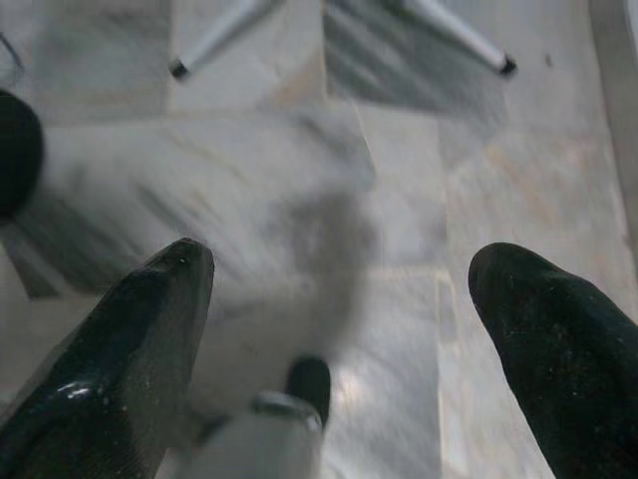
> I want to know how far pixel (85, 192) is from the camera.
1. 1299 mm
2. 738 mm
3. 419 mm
2
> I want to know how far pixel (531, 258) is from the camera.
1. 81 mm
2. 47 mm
1
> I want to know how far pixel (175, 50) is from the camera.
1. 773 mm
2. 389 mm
1
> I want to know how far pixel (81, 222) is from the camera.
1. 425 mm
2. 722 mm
2
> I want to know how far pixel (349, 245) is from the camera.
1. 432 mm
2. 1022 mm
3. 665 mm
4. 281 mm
3
